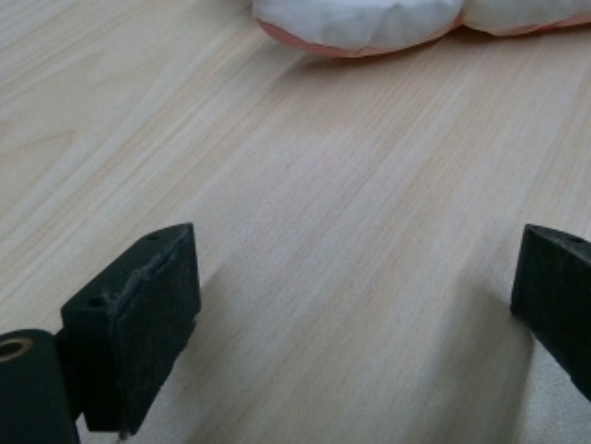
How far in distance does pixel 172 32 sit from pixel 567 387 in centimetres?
17.0

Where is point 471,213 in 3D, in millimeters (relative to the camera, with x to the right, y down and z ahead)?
(51, -2, 112)

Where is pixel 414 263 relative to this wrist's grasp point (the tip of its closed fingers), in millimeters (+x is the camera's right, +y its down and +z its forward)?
(15, 5, -6)

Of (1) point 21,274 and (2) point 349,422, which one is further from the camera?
(1) point 21,274

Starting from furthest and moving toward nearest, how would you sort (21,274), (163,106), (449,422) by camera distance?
1. (163,106)
2. (21,274)
3. (449,422)

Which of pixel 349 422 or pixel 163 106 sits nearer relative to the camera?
pixel 349 422

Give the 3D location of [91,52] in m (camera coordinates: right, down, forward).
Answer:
(-0.075, -0.062, 0.151)

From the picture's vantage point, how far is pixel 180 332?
82 millimetres

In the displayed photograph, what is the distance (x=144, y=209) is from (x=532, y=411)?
0.368ft

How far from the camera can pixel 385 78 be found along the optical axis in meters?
0.139

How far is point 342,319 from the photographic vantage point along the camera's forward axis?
3.94 inches

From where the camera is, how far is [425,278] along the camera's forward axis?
104 mm

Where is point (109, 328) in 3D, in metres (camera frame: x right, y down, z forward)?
(-0.027, 0.016, 0.061)

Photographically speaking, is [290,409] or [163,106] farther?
[163,106]

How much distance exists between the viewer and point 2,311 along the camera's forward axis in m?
0.106

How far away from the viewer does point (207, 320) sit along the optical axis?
0.102 m

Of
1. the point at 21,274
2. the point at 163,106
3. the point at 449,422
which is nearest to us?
the point at 449,422

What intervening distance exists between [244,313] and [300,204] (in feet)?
0.114

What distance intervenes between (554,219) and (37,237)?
147mm

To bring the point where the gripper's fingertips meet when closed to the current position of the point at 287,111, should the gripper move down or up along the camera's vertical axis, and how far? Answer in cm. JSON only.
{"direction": "up", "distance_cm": 4.3}

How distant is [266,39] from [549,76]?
0.104 m

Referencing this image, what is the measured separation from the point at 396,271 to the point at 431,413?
1.37 inches

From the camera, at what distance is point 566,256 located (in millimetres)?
68

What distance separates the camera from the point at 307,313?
10.1 centimetres

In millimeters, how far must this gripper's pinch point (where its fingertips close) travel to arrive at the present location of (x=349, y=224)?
6

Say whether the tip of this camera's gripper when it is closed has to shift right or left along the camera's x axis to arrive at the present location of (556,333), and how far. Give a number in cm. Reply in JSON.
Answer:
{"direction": "right", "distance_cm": 3.0}

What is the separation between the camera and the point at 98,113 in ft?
0.448
